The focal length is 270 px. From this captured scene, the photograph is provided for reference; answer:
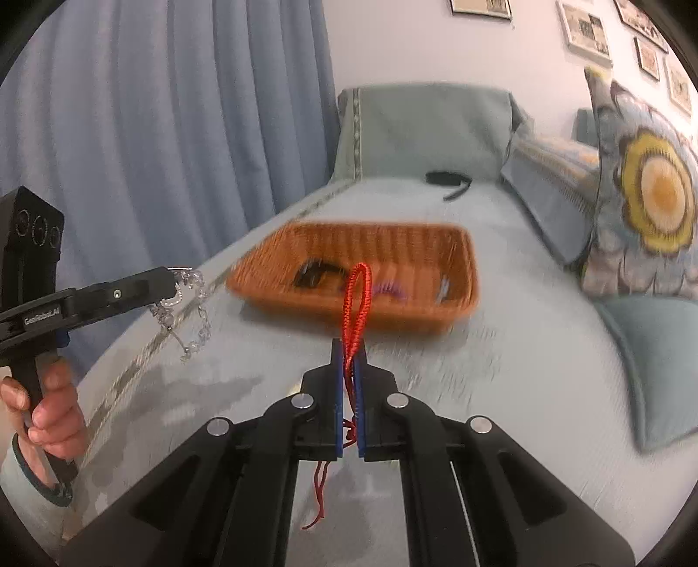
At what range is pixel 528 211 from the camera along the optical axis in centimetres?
64.1

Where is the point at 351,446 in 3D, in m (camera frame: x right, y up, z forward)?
(0.003, -0.134, 0.192)

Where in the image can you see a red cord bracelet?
(358,301)

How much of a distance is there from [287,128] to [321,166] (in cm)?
36.3

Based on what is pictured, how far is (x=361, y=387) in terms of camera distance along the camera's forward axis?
0.09 m

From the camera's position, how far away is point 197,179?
61.9 centimetres

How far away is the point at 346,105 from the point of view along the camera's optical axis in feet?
3.49

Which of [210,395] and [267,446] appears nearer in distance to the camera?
[267,446]

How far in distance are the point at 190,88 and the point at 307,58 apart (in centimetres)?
68.8

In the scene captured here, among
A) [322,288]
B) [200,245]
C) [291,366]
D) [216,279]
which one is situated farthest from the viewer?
[200,245]

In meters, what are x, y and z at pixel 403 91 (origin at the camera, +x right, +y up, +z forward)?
(0.246, 0.842, 0.944)

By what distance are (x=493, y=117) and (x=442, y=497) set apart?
1.25 meters

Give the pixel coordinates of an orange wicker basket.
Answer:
[462, 262]

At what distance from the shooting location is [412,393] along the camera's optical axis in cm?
22.9

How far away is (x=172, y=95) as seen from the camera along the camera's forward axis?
0.44m

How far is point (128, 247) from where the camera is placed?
1.412 feet

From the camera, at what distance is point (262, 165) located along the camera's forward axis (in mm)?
782

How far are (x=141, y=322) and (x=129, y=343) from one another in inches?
2.44

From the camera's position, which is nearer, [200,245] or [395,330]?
[395,330]
